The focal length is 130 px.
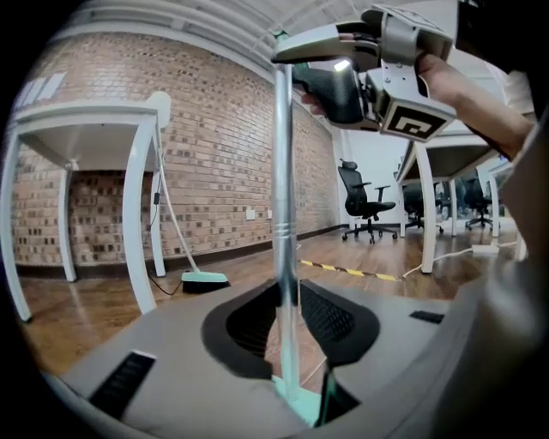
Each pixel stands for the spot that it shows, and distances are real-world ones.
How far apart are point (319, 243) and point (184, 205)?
1380 mm

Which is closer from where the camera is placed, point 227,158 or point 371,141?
point 227,158

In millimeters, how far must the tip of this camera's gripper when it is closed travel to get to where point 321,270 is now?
717

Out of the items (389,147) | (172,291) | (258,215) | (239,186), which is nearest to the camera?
(172,291)

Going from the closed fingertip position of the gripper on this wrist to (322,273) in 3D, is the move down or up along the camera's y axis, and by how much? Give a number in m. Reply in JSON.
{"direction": "down", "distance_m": 0.268}

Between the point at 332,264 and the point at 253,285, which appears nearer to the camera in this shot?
the point at 253,285

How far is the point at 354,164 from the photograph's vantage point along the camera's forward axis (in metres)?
1.670

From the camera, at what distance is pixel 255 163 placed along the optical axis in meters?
1.226

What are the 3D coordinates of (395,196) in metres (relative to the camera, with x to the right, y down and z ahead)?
(2.019, -0.359, 1.810)

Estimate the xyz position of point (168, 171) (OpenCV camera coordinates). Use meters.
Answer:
(-0.783, -0.323, 0.708)

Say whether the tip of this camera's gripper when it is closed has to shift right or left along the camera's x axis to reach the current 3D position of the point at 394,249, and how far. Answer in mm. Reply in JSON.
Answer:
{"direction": "right", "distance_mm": 957}

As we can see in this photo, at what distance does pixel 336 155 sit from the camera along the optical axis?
2.647 m

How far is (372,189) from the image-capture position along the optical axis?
2.049 meters

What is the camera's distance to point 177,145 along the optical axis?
2.399ft

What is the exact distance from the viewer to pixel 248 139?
1162 mm

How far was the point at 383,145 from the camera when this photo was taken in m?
1.811

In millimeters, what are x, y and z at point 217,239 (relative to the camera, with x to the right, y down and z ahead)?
(-501, 179, 959)

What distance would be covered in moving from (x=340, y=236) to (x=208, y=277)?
1743 mm

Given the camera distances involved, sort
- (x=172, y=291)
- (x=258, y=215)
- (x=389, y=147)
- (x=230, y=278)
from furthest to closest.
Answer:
(x=389, y=147) → (x=258, y=215) → (x=230, y=278) → (x=172, y=291)

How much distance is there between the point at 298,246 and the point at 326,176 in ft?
5.140

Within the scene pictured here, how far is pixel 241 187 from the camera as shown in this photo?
3.683ft

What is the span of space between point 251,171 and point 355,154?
7.073 ft

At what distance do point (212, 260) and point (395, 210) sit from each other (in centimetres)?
274.4

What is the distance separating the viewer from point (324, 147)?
233.0 cm

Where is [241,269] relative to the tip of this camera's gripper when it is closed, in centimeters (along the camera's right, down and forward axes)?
(-26.8, 29.7, 69.6)

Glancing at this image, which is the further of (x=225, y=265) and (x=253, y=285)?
(x=225, y=265)

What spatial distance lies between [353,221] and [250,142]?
2.292 meters
